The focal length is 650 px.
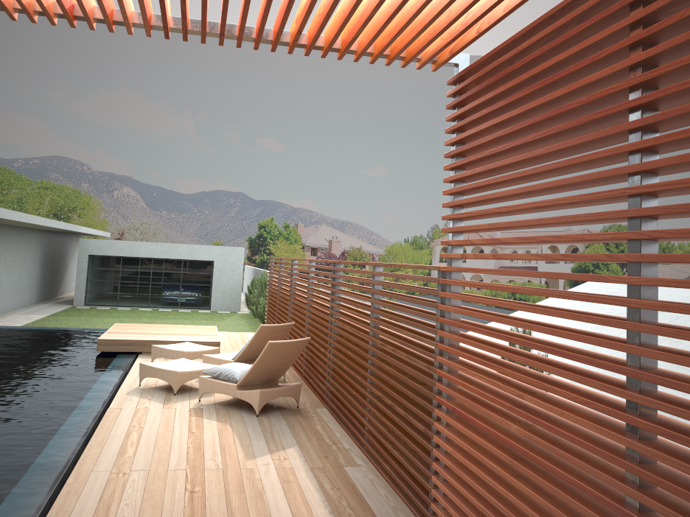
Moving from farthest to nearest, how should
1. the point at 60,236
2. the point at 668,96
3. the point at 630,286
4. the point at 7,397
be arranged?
the point at 60,236 → the point at 7,397 → the point at 630,286 → the point at 668,96

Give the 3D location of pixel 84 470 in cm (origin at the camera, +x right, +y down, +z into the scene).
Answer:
(-204, 165, 530)

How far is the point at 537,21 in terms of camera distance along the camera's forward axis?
3.21 metres

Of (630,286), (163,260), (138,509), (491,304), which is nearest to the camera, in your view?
(630,286)

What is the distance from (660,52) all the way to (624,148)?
0.38m

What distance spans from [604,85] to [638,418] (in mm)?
1385

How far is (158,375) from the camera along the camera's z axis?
835 cm

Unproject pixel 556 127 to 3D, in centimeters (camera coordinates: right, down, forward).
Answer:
(99, -61, 302)

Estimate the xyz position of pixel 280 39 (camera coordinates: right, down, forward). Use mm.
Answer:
(-413, -1401, 4061)

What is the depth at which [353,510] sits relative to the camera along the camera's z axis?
15.6 ft

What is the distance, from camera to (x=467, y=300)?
3.96 m

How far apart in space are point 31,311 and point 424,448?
22.5 metres

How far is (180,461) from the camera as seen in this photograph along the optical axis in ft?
18.5

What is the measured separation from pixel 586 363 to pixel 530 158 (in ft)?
3.55

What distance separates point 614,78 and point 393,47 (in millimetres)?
1801

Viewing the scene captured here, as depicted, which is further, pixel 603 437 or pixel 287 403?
pixel 287 403

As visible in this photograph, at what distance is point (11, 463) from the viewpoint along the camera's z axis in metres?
5.38

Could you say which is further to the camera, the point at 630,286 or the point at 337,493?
the point at 337,493

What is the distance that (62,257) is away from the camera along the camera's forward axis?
3154 cm

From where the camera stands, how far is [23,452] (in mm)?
5680

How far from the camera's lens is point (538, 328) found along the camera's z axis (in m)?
3.13

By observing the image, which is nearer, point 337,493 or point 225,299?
point 337,493

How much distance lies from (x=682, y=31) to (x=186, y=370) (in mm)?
7139
